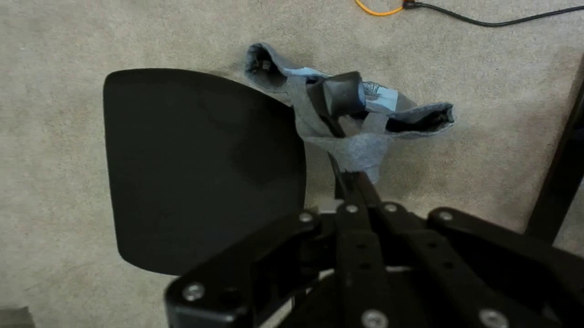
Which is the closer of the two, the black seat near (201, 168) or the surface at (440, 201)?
black seat near (201, 168)
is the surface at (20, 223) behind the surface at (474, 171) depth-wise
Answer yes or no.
Yes.
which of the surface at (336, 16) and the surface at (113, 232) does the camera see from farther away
surface at (113, 232)
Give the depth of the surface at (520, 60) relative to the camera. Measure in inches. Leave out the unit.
37.8
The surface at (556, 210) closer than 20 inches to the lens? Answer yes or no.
No.
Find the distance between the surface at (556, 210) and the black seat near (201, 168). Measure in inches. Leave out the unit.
39.7
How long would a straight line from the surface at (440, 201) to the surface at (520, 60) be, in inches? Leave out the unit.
18.6
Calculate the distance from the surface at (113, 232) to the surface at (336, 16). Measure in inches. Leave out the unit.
45.5
